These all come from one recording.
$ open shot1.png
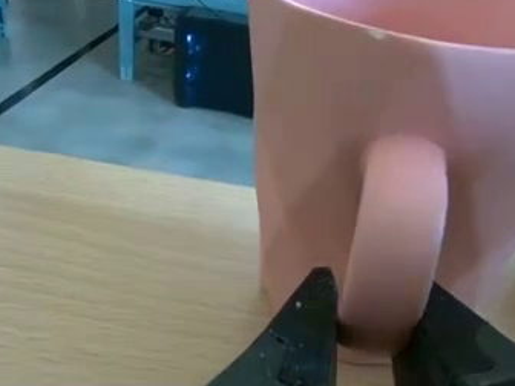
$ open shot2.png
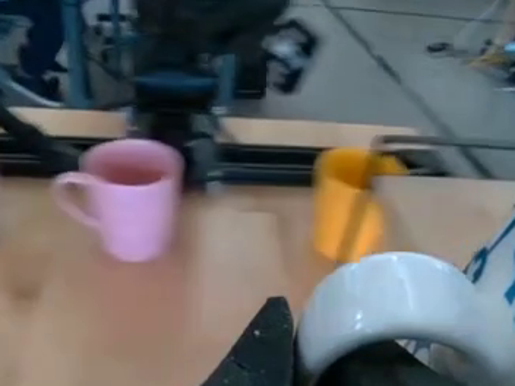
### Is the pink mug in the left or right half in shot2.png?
left

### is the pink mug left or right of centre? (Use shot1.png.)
right

